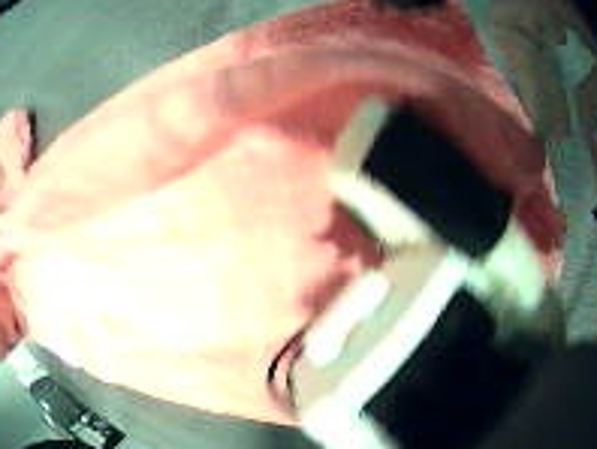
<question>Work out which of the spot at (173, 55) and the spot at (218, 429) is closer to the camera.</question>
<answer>the spot at (173, 55)</answer>
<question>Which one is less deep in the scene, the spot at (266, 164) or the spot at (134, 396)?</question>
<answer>the spot at (266, 164)</answer>
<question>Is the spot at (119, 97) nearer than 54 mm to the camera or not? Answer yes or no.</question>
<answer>no</answer>
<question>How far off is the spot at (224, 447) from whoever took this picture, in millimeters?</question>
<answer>159 mm</answer>
